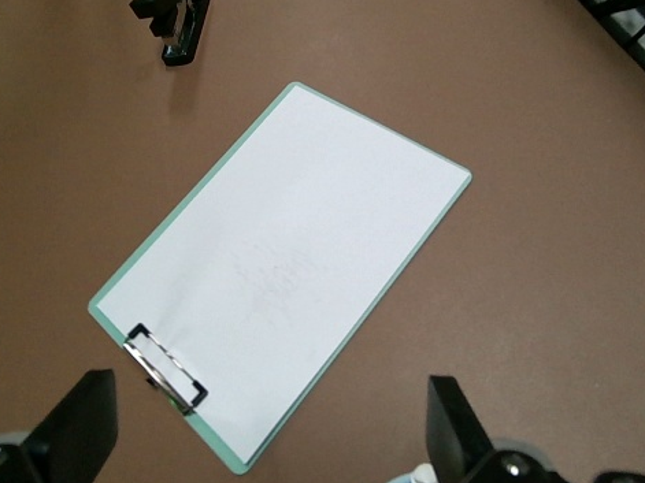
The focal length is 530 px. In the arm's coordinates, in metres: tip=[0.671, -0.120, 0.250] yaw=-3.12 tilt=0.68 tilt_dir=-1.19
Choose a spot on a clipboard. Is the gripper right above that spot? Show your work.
Clipboard: pixel (236, 304)
Spot straight below the gripper: (391, 444)
Offset right in the picture ≈ -0.125 m
Offset up in the picture ≈ 0.115 m
Picture right, in the arm's axes = (cos(yaw), sin(yaw)) = (cos(-3.12), sin(-3.12)) = (-1.000, -0.022)
Picture up, in the arm's axes = (-sin(yaw), cos(yaw)) = (0.022, -1.000)
Move = offset right · picture right + offset up · picture up = -0.125 · (-1.000, -0.022) + 0.115 · (0.022, -1.000) = (0.128, -0.112) m
New position = tip + move = (0.671, -0.120) + (0.128, -0.112) = (0.799, -0.232) m
Length of the move = √(0.128² + (-0.112)²) = 0.170 m
Lined up (within 0.02 m)? 0.170 ≥ 0.02, so no
